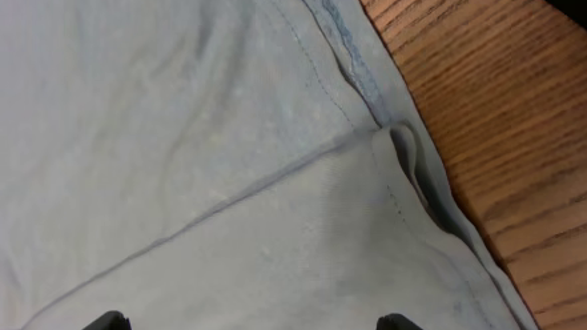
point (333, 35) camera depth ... 0.158 meters
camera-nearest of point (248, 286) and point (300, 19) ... point (300, 19)
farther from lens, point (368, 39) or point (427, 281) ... point (427, 281)
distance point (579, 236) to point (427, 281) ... 0.055 meters
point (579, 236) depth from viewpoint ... 0.152 meters
